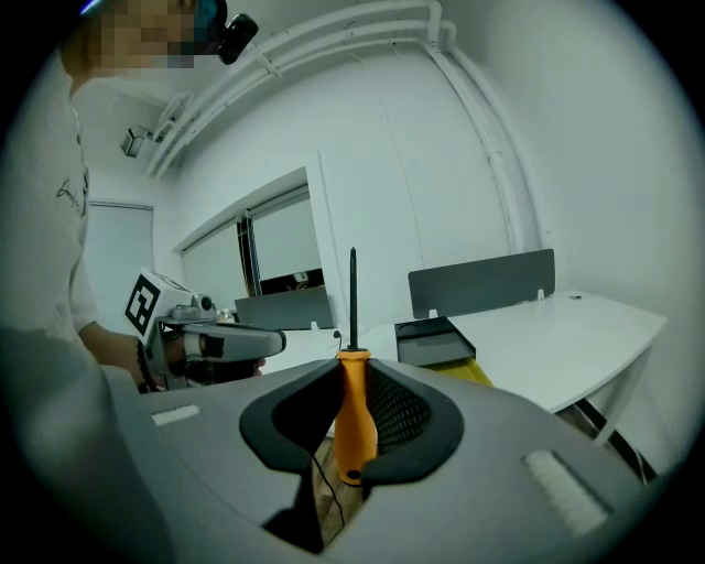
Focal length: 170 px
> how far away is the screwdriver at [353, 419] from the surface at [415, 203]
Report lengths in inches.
about 36.9 in
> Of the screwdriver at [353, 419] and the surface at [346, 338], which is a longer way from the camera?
the surface at [346, 338]
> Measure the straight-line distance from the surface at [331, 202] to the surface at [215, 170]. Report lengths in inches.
about 57.3 in
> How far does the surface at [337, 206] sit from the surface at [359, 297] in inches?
about 21.6 in
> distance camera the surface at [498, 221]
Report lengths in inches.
about 27.9 in
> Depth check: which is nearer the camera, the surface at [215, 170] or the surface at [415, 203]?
the surface at [415, 203]
